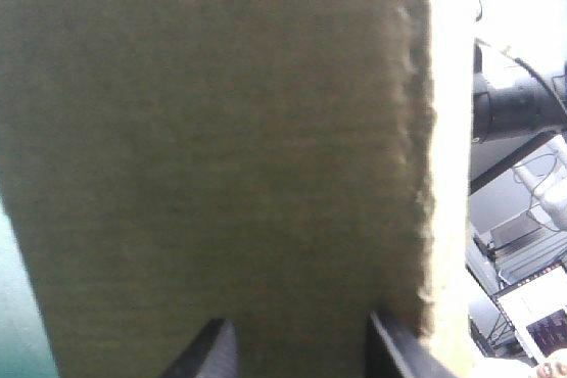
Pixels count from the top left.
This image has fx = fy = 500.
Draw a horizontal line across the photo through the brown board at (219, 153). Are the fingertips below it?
Yes.
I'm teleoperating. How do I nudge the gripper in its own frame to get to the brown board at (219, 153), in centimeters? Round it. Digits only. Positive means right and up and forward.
(-2, 5, 1)
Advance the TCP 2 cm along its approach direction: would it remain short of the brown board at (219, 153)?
No.
